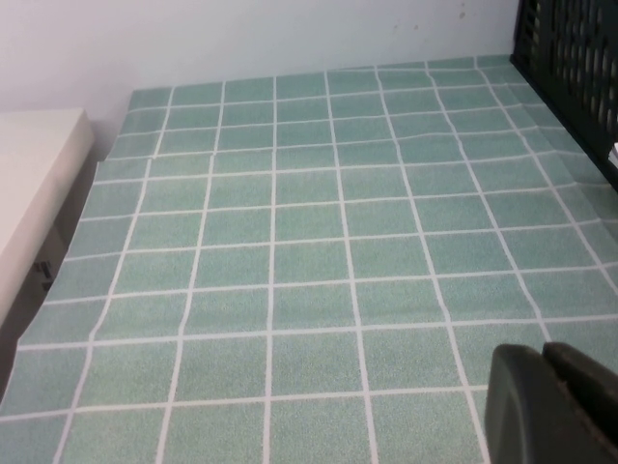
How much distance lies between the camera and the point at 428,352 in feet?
1.009

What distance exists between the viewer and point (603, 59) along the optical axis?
41.0 cm

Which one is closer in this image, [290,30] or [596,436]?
[596,436]

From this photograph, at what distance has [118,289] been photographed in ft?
1.155

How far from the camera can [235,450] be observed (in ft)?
0.888

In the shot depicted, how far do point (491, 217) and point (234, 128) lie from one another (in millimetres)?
225

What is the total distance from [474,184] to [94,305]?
0.264 metres

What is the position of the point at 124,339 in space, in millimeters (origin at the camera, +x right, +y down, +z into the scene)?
(-102, 56, 322)

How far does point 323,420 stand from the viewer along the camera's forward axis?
0.920 feet

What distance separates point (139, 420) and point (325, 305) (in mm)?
115

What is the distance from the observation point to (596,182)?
1.346ft

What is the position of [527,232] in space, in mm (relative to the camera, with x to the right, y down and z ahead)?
(137, -3, 374)

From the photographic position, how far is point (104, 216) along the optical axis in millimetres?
407

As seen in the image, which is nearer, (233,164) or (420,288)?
(420,288)

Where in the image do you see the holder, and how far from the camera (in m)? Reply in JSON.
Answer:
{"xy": [570, 69], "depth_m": 0.458}

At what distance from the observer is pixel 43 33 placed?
0.521 metres

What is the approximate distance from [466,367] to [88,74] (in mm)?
436

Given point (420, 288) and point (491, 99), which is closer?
point (420, 288)
